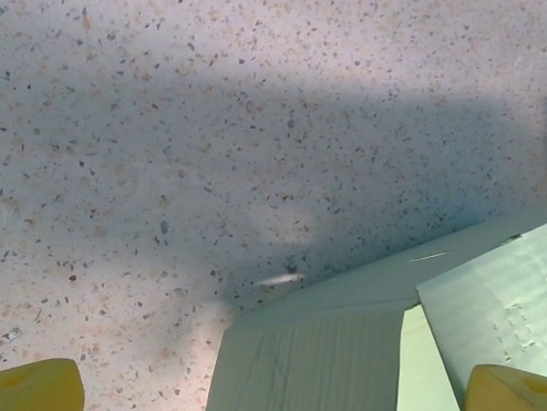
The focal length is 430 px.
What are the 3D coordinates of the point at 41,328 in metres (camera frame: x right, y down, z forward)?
(-0.086, 0.046, 0.156)

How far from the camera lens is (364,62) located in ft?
0.837

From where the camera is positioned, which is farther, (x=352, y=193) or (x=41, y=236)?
(x=352, y=193)

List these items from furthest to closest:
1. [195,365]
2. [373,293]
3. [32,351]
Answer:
[195,365] > [32,351] > [373,293]

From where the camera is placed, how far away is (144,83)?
0.625 ft

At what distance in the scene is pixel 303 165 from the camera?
0.223 metres

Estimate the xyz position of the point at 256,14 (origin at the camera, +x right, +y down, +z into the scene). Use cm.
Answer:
(-0.9, -9.7, 22.5)

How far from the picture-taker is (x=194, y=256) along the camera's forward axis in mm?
188

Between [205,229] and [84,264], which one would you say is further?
[205,229]

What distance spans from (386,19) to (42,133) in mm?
209

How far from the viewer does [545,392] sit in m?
0.074

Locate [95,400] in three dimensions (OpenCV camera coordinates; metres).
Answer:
(-0.068, 0.075, 0.160)

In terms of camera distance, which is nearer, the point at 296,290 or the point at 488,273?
the point at 488,273

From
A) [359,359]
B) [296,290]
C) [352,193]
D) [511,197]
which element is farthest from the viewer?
[511,197]

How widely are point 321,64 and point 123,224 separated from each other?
0.138 meters

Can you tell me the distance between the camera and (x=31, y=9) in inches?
6.84

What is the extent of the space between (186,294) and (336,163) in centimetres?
10.6

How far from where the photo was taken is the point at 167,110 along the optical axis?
19.4 centimetres

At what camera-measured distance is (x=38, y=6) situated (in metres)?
0.175

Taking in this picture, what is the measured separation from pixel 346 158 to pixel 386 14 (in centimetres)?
10.3

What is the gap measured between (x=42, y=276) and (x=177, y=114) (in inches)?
3.48

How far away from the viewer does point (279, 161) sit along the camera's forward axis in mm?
216

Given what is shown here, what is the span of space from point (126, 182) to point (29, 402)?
4.60 inches
